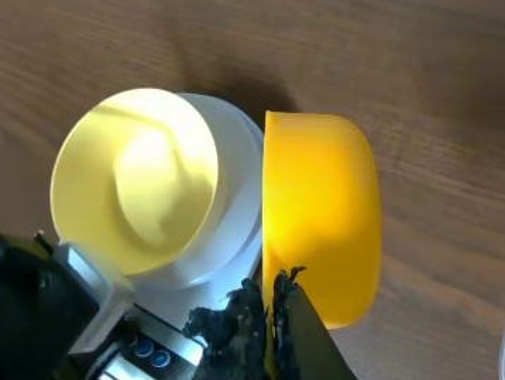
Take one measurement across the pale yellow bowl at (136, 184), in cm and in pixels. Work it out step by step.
True span ≈ 11.1 cm
Edge pixels: (86, 115), (183, 249)
Span in pixels = √((183 − 86)² + (249 − 115)²) = 165 px
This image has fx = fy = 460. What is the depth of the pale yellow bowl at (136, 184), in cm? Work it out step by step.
Distance = focal length × true span ÷ span in pixels = 460 × 11.1 ÷ 165 = 30.9 cm
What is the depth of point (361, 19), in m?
0.360
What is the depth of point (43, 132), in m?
0.423
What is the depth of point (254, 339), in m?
0.076
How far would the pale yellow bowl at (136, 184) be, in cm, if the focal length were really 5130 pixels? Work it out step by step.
Distance = focal length × true span ÷ span in pixels = 5130 × 11.1 ÷ 165 = 345.1 cm
